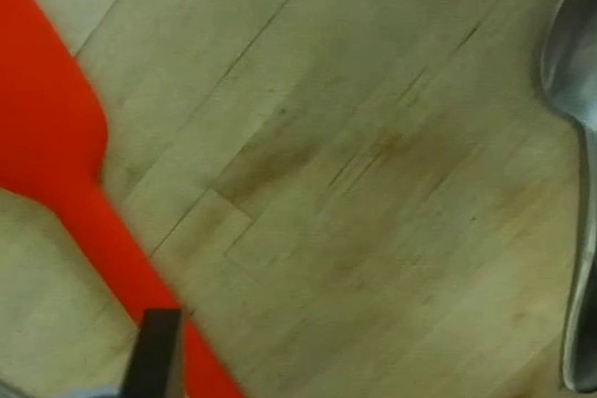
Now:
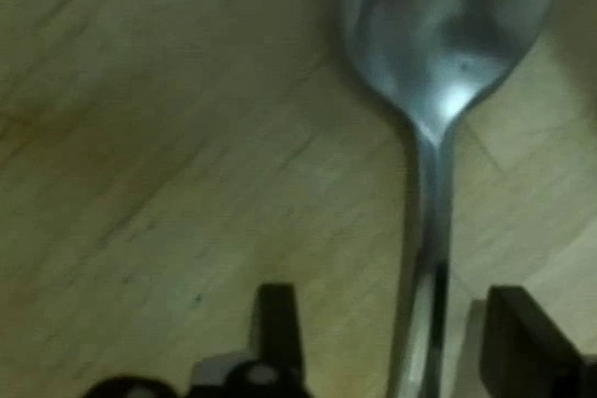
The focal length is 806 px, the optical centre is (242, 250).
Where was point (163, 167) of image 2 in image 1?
[454, 159]
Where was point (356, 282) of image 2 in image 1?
[555, 202]
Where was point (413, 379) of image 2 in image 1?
[590, 250]
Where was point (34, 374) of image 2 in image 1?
[393, 263]
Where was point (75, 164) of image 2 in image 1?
[412, 163]
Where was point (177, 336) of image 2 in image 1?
[462, 239]
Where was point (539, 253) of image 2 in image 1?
out of view
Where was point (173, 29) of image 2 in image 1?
[457, 95]
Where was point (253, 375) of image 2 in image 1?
on the gripper
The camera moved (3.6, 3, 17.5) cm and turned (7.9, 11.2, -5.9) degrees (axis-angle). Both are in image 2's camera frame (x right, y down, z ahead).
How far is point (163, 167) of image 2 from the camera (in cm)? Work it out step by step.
Match in image 1: (454, 159)
Lens distortion: small
Corrected for the turn = (454, 159) rotated by (-7.9, -11.2, 5.9) degrees = (294, 285)
Parallax in x = 294 - 163 = 131 px
Pixels from centre = 294 - 242 = 52 px
Depth = (focal length * move right - pixels from centre * move ahead) / parallax = (806 * 3.6 - 52 * 17.5) / 131 = (2901.6 - 910) / 131 = 1991.6 / 131 = 15.2 cm
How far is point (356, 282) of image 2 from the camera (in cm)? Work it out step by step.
Match in image 1: (555, 202)
Lens distortion: small
Corrected for the turn = (555, 202) rotated by (-7.9, -11.2, 5.9) degrees = (383, 336)
Parallax in y = 336 - 282 = 54 px
Pixels from centre = 336 - 250 = 86 px
Depth = (focal length * move down - pixels from centre * move ahead) / parallax = (806 * 3 - 86 * 17.5) / 54 = (2418 - 1505) / 54 = 913 / 54 = 16.9 cm
